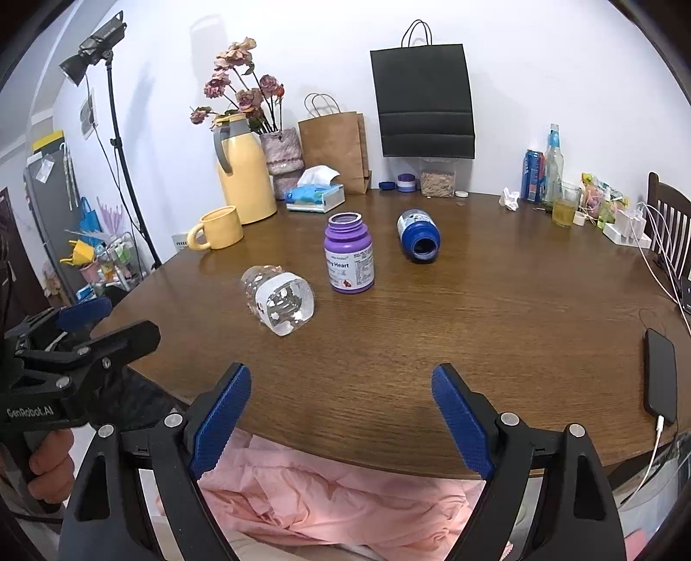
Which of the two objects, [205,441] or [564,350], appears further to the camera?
[564,350]

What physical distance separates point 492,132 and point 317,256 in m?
0.65

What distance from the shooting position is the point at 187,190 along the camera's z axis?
42.06 inches

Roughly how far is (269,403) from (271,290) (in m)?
0.12

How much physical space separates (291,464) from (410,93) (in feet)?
2.51

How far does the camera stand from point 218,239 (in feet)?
1.81

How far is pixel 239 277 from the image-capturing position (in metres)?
0.44

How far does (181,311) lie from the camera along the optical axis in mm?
380

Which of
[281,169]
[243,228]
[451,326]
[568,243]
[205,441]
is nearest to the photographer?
[205,441]

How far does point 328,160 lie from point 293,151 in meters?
0.12

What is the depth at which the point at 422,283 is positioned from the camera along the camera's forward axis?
0.36m

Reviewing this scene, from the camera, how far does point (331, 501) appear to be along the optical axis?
205mm

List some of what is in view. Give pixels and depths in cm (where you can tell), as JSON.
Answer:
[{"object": "cup", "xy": [278, 304], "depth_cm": 28.7}, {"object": "phone", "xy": [660, 381]}]

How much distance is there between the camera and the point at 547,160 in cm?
53.4

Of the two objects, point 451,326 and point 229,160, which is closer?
point 451,326

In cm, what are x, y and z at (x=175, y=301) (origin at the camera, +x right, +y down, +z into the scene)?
(-29.5, 1.6, 40.8)

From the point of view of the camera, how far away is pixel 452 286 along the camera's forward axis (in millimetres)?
348

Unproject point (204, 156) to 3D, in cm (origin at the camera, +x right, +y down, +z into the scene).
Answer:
(-59.6, -58.8, 93.6)
